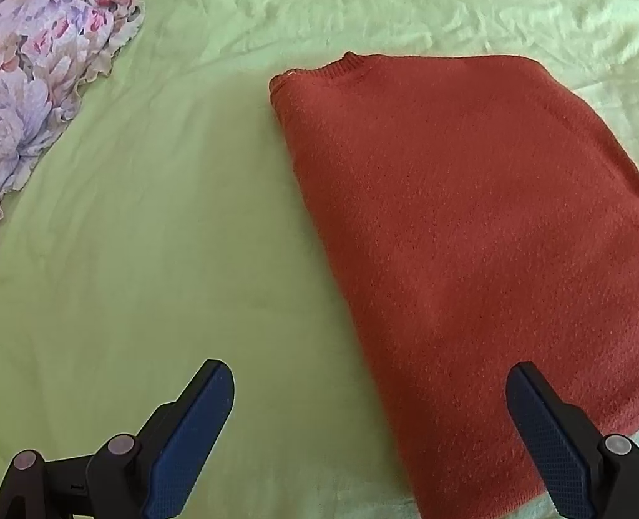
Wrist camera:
- How far off is the light green sheet at pixel (126, 246) from whoever took this picture (millimetres)?
- Its depth is about 260 mm.
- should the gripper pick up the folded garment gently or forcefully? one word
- Gently
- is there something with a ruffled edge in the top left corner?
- Yes, there is
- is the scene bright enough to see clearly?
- Yes, bright and even
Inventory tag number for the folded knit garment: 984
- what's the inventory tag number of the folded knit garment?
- 984
- In terms of distance to the camera, which is greater: pixel (488, 183) or pixel (384, 323)?
- Farther: pixel (488, 183)
- Need the closer of pixel (370, 35) and pixel (212, 306) to the camera.
- That would be pixel (212, 306).
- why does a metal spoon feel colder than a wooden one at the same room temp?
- Metal conducts heat away from your hand faster than wood does.
- I need to know which is nearer the camera, the rust-orange knit sweater at pixel (470, 240) or pixel (463, 26).
- the rust-orange knit sweater at pixel (470, 240)
